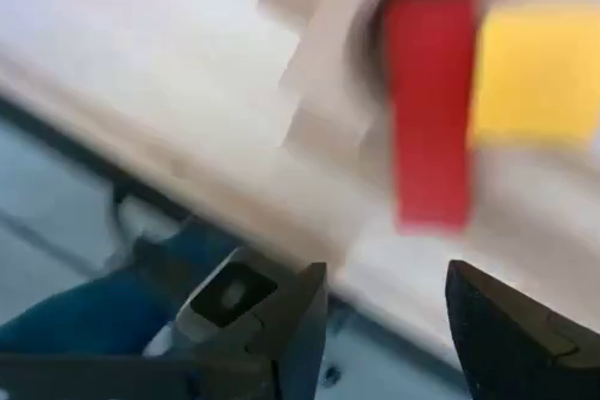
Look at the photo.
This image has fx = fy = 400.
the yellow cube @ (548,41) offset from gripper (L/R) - 0.03 metres to the right
